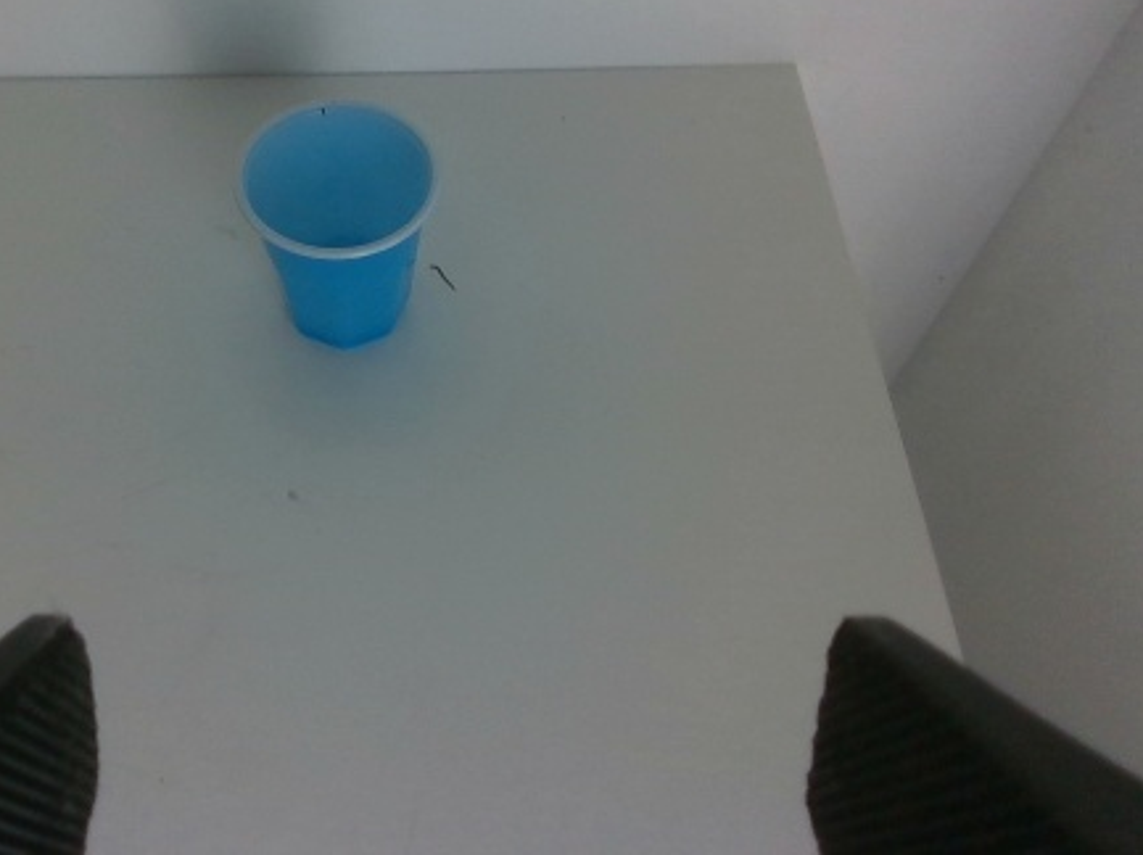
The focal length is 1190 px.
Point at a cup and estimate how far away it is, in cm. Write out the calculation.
Location: (339, 180)
Endpoints: (337, 104), (337, 347)
Size in pixels = 347 - 104 = 243 px
Physical size ≈ 9.3 cm
Distance = focal length · physical size / size in pixels = 1190 · 9.3 / 243 = 45.5 cm
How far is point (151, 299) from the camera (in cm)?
49.0
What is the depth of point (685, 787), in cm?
38.2
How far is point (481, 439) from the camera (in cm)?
45.3
